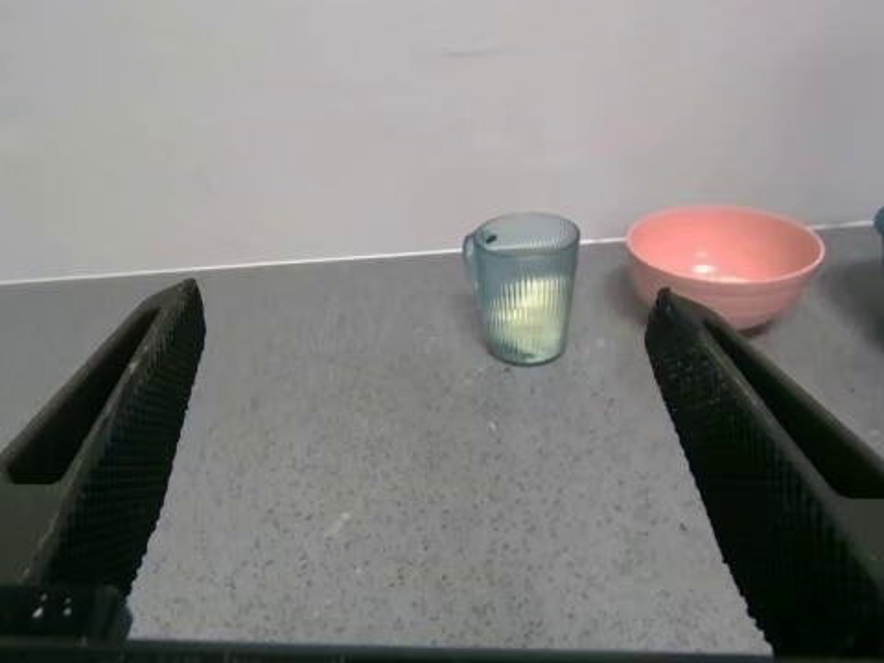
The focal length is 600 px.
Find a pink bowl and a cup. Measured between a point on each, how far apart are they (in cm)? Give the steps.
Pink bowl: at (733, 256), depth ~ 54.0 cm
Cup: at (512, 255), depth ~ 45.1 cm
Difference across the image ~ 22.4 cm
Depth difference = 54.0 - 45.1 = 8.9 cm
Distance = sqrt(difference across the image**2 + depth difference**2) = sqrt(22.4**2 + 8.9**2) = 24.1 cm
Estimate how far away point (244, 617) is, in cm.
34.8
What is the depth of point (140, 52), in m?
0.651
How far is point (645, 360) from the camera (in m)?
0.494
